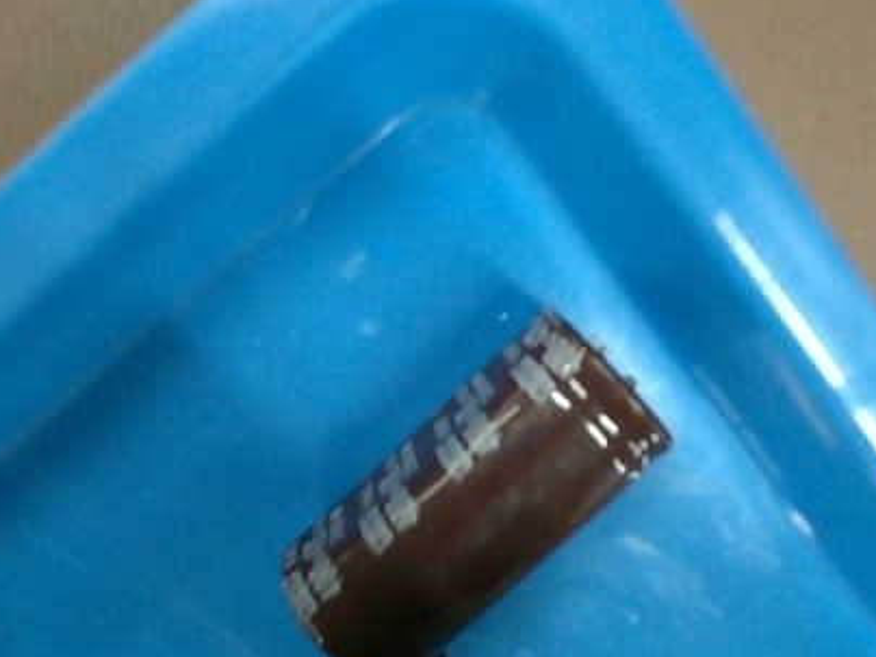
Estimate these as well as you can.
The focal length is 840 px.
Operator: Estimate the brown capacitor at 473,508's real width, not how big it looks in the image. Use millimeters.
Robot: about 26 mm
Operator: distance from camera to the brown capacitor at 473,508 (millimeters)?
Robot: about 119 mm
Operator: What is the longest dimension of the brown capacitor at 473,508 (millimeters)?
Robot: about 60 mm
